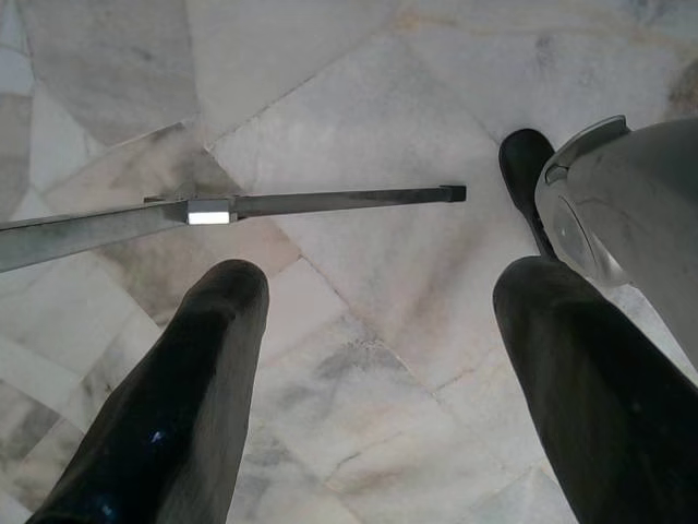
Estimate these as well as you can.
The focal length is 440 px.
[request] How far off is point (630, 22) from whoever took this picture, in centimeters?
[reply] 51.9 cm
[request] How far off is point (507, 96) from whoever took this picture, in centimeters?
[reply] 56.3 cm
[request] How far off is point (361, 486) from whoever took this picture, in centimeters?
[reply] 73.7 cm
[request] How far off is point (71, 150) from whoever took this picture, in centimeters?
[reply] 73.3 cm
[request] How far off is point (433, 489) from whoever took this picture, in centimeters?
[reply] 70.6 cm
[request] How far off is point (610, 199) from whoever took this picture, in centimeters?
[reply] 20.3 cm
